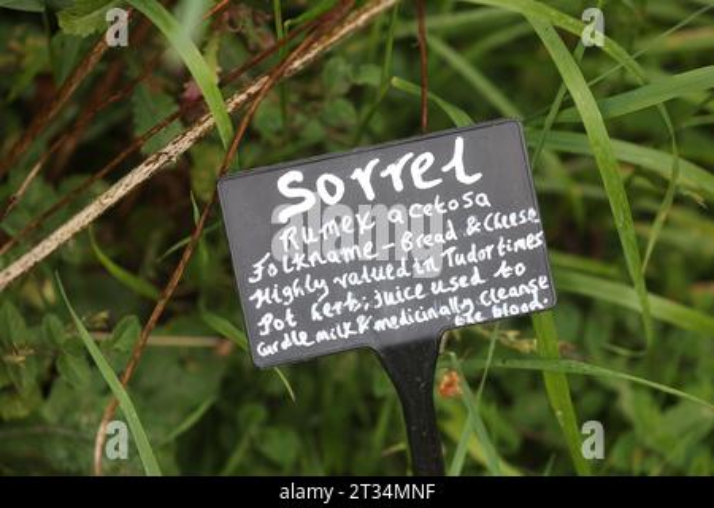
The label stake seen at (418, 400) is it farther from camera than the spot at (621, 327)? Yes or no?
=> no
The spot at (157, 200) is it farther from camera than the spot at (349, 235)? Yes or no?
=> yes
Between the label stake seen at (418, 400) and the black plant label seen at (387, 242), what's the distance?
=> 5.4 cm
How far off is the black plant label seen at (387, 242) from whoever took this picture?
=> 51.7 cm
